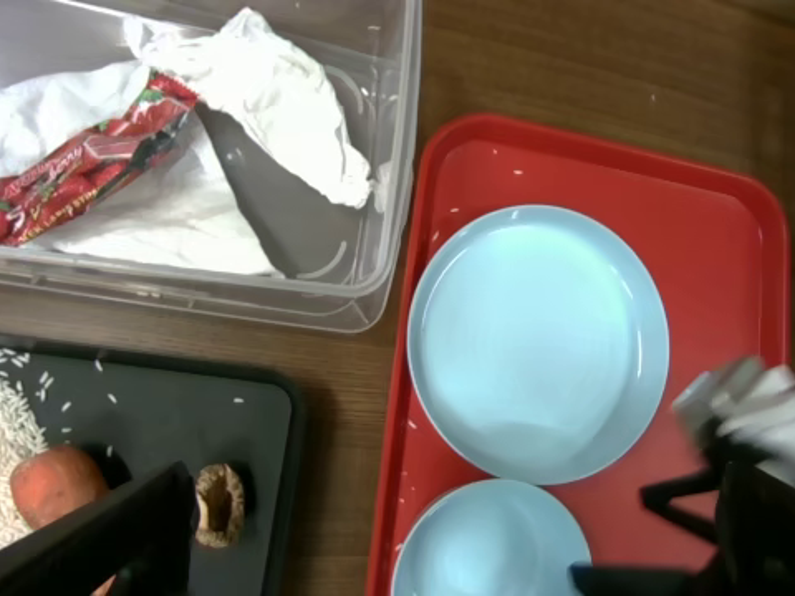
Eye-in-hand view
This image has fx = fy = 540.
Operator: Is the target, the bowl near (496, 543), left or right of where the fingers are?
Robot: right
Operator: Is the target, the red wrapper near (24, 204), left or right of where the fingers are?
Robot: left
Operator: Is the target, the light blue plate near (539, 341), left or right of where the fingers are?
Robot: right
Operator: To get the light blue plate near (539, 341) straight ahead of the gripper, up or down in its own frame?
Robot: down
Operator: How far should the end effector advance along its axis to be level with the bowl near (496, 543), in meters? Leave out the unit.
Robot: 0.168
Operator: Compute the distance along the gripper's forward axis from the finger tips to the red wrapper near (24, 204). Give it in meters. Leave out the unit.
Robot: 0.199
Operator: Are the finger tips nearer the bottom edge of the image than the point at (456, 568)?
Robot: no
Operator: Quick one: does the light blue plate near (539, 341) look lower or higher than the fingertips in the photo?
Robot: higher
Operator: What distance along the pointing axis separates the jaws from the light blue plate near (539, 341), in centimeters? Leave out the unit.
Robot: 25.2
